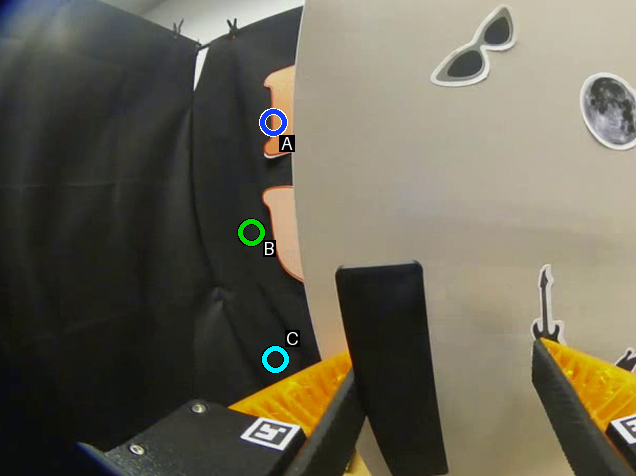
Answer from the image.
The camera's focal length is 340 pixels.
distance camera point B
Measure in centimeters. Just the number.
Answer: 109.7
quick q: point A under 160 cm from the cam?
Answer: Yes
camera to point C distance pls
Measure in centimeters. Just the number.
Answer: 114.0
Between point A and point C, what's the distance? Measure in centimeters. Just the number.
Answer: 87.3
